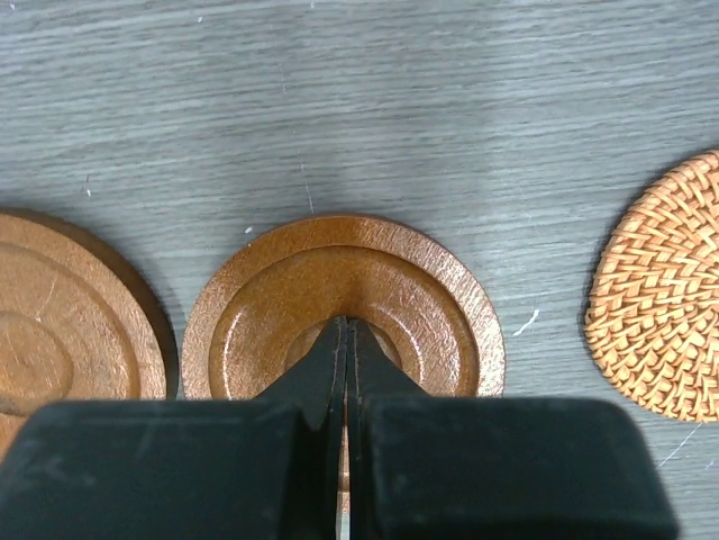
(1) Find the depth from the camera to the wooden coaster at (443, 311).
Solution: Approximately 14.4cm
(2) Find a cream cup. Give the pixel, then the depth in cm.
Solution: I don't see the cream cup anywhere in the frame.
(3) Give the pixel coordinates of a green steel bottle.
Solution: I can't spot any green steel bottle.
